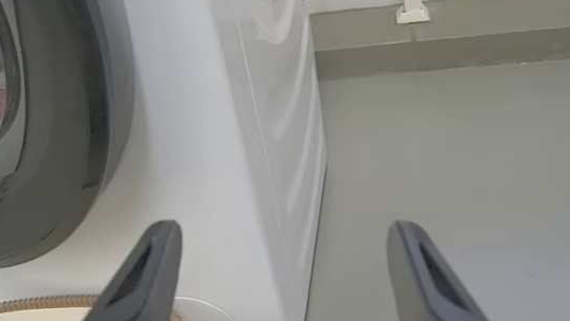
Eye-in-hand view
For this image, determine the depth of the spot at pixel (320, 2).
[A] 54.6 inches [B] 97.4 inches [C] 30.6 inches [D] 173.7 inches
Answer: [A]
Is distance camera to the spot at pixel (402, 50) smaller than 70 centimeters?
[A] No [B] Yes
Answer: [A]
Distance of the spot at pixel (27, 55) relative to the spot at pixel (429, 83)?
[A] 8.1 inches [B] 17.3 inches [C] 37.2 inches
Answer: [C]
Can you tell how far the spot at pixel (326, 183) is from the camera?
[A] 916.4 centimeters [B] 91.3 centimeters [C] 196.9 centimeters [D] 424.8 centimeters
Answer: [B]
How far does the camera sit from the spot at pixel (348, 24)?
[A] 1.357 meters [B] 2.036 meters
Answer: [A]
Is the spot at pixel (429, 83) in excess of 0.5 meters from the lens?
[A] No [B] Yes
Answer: [B]
